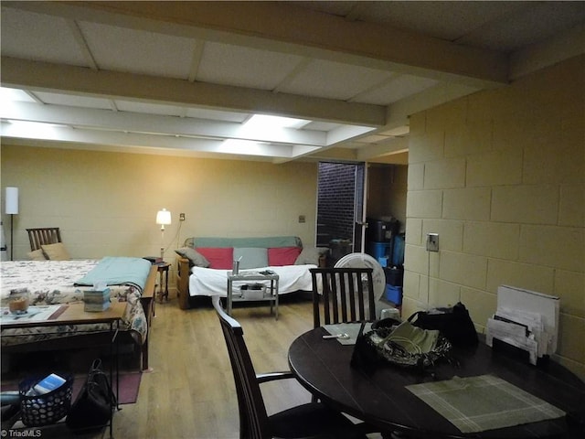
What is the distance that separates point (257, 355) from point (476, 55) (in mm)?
2838

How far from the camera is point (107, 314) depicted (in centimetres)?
222

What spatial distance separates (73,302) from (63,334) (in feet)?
0.90

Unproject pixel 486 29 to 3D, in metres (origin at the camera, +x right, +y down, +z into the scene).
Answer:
(0.89, -0.87, 1.59)

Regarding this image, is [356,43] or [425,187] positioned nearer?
[356,43]

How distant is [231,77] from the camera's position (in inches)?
88.2

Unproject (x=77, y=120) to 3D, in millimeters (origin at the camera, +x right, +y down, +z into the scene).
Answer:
(-1956, -901, 3174)

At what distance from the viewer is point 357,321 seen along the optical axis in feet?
6.87

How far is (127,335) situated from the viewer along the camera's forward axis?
2.84 meters

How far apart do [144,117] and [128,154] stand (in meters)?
2.10

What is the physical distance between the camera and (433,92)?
2312 mm

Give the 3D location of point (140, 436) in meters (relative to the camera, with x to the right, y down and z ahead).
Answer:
(-0.89, 1.27, 2.04)

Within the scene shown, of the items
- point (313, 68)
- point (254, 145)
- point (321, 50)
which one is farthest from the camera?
point (254, 145)

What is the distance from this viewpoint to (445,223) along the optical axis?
2.25 meters

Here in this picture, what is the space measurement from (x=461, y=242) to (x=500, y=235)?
265mm

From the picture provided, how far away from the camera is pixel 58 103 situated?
122 inches

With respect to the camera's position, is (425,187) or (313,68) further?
(425,187)

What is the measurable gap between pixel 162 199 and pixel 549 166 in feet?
15.9

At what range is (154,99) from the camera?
7.43 ft

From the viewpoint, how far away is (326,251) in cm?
539

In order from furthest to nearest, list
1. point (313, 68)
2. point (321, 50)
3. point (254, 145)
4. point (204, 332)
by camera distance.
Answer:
point (254, 145)
point (204, 332)
point (313, 68)
point (321, 50)

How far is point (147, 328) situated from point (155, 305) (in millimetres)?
2043

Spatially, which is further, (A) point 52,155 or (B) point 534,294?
(A) point 52,155
